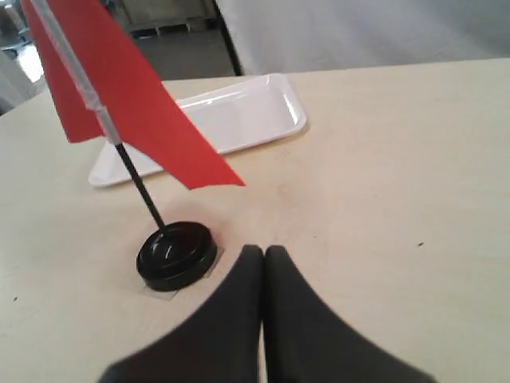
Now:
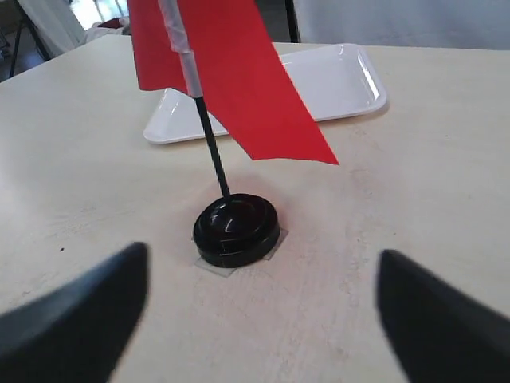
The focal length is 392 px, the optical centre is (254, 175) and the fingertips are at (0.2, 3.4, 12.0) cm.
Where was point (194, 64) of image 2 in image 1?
[108, 118]
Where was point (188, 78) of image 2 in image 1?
[105, 130]
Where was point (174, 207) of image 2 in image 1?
[120, 244]
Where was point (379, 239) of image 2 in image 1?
[302, 244]
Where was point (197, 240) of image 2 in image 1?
[140, 270]
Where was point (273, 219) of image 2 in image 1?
[208, 240]
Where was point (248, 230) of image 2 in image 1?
[185, 253]
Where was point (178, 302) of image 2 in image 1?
[126, 330]
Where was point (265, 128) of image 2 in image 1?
[187, 160]
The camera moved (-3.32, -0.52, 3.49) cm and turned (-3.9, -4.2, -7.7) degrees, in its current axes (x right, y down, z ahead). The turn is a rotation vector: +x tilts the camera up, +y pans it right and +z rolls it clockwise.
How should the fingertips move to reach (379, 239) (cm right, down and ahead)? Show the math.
Same point in image 1: (302, 244)
Lens distortion: small
Corrected for the turn = (302, 244) rotated by (3.9, 4.2, 7.7) degrees = (323, 225)
Shift in x = 323 − 379 = -56 px
Pixels from centre = 323 − 254 = 69 px
Depth = (focal length × move right − pixels from centre × move ahead) / shift = (392 × (-3.32) − 69 × 3.49) / (-56) = (-1301.44 − 240.81) / (-56) = -1542.25 / (-56) = 27.5 cm
Right of the camera = (x − centre x) × depth / focal length = (379 − 254) × 27.5 / 392 = 8.8 cm
Down from the camera = (y − centre y) × depth / focal length = (239 − 175) × 27.5 / 392 = 4.5 cm
From the fingertips = (right, down, depth) − fingertips = (8.8, 4.5, 27.5) − (0.2, 3.4, 12.0) = (8.6, 1.1, 15.5) cm
Is that point where the fingertips would close? no
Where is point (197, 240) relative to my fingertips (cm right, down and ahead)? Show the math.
Same point in image 1: (140, 270)
Lens distortion: small
Corrected for the turn = (140, 270) rotated by (3.9, 4.2, 7.7) degrees = (162, 227)
Shift in x = 162 − 197 = -35 px
Pixels from centre = 162 − 254 = -92 px
Depth = (focal length × move right − pixels from centre × move ahead) / shift = (392 × (-3.32) − (-92) × 3.49) / (-35) = (-1301.44 − (-321.08)) / (-35) = -980.36 / (-35) = 28.0 cm
Right of the camera = (x − centre x) × depth / focal length = (197 − 254) × 28.0 / 392 = -4.1 cm
Down from the camera = (y − centre y) × depth / focal length = (240 − 175) × 28.0 / 392 = 4.6 cm
From the fingertips = (right, down, depth) − fingertips = (-4.1, 4.6, 28.0) − (0.2, 3.4, 12.0) = (-4.3, 1.2, 16.0) cm
Is that point where the fingertips would close? no
